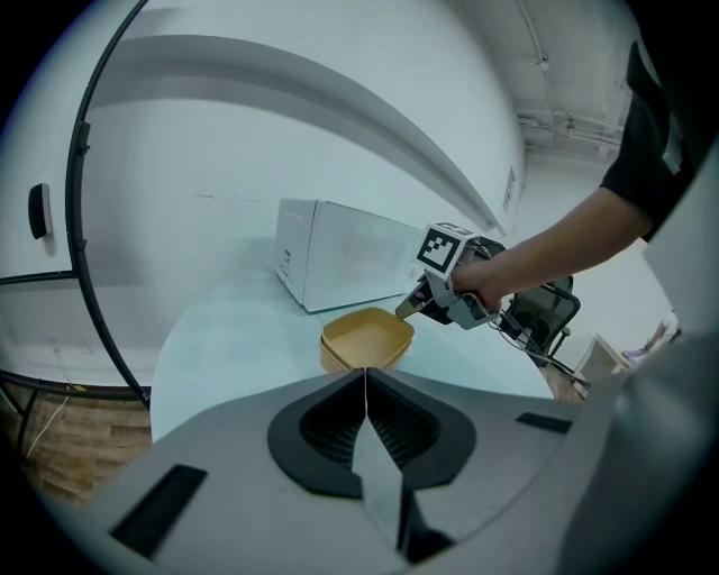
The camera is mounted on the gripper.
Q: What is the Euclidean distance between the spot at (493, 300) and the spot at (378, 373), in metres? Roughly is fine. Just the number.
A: 0.22
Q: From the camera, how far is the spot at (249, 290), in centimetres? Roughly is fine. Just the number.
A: 42
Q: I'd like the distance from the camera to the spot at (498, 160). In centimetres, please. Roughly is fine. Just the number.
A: 117
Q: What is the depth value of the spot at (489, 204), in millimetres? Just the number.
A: 1331
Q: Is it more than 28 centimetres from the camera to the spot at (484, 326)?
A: yes
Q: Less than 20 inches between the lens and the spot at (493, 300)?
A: yes
